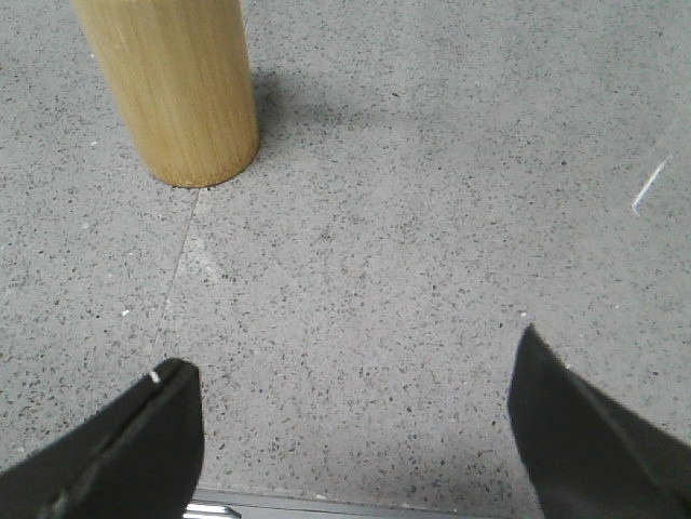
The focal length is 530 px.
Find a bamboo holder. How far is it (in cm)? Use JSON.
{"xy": [171, 56], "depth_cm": 26.1}
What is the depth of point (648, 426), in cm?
8.1
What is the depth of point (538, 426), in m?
0.100
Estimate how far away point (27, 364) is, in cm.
28.0
